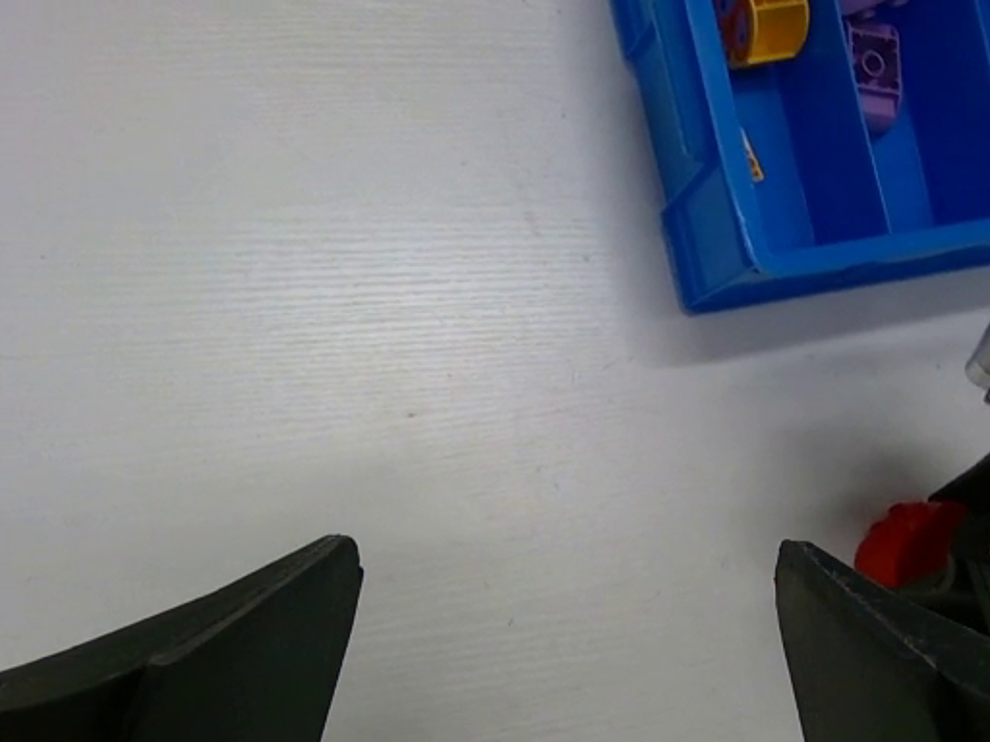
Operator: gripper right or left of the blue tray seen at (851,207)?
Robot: Left
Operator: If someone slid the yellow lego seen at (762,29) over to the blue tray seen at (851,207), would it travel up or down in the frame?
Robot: Down
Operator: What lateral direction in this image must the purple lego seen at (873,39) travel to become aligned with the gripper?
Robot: Left
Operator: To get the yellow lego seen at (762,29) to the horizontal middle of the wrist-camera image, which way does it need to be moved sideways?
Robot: Left
